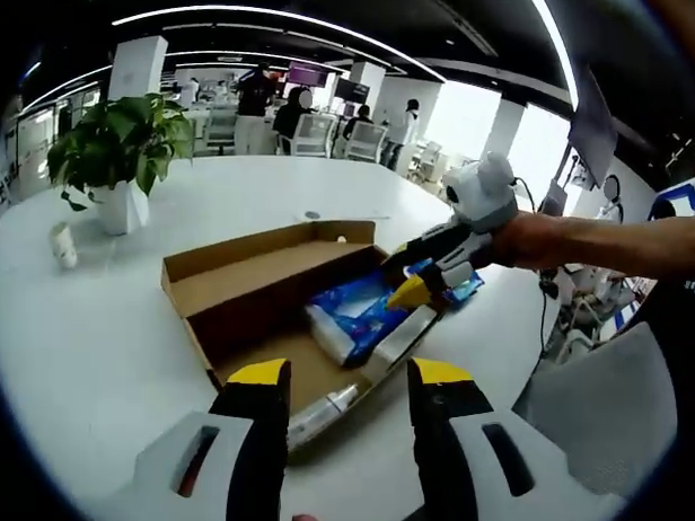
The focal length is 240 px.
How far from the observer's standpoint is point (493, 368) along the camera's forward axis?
1.078 ft

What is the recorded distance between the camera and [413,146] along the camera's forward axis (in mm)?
4071

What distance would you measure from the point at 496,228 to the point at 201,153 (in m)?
3.304

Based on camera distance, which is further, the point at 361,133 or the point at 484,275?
the point at 361,133

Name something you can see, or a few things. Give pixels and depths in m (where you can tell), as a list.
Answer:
- small cup [63,245]
- open shoe box [263,284]: 0.256 m
- white table [84,350]

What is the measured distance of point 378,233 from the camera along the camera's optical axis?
23.79 inches

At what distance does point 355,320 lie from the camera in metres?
0.291

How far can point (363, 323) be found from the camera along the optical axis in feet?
0.957

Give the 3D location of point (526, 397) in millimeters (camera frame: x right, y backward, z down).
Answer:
(313, -278, 243)

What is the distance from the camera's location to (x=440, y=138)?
481.8 centimetres

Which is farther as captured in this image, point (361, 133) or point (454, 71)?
point (454, 71)

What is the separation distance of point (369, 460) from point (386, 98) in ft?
24.625

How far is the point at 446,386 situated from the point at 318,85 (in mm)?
3654

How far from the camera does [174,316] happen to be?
0.886 ft

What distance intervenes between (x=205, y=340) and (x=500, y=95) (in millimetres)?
5911

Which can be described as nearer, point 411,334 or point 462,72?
point 411,334

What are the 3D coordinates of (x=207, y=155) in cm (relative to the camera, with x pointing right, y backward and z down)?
(-183.2, -249.3, -136.1)

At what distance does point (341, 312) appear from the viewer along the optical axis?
0.972ft
